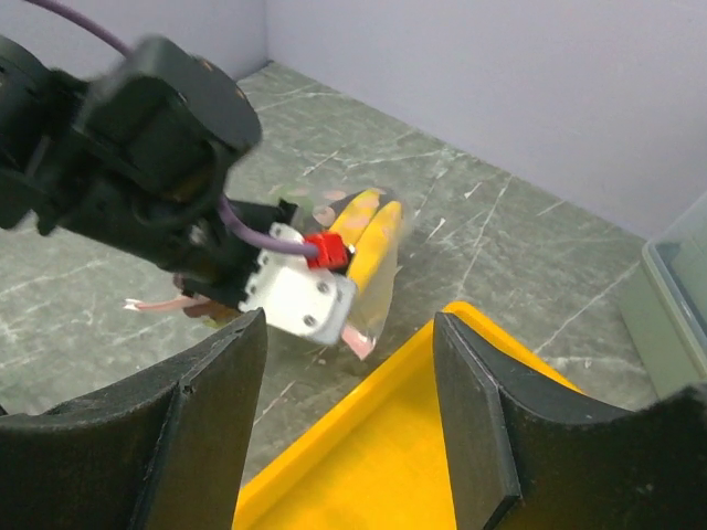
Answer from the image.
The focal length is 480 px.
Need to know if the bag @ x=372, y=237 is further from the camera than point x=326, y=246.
yep
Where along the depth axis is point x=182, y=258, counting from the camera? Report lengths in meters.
0.296 meters
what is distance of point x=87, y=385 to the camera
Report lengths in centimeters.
53.6 centimeters
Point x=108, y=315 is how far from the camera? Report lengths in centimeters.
59.2 centimeters
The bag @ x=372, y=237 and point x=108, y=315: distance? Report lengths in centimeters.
34.6 centimeters
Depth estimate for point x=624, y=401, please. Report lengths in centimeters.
53.4 centimeters
